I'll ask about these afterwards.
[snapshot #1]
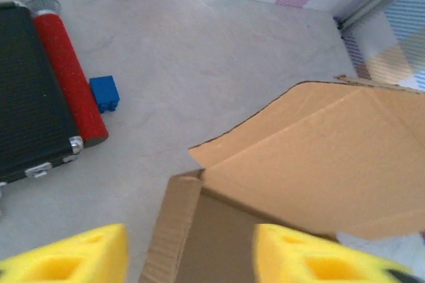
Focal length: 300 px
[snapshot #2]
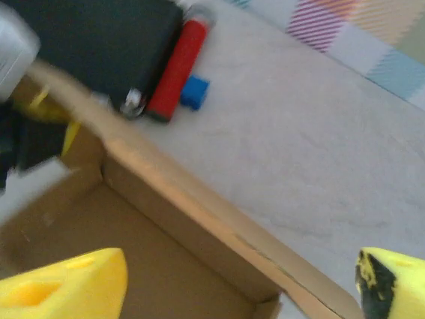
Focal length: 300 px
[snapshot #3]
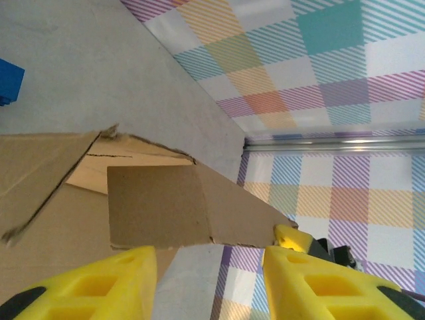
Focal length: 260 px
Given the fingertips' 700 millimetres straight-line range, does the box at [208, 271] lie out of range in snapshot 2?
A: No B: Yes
A
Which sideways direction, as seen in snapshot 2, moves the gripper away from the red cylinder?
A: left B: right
B
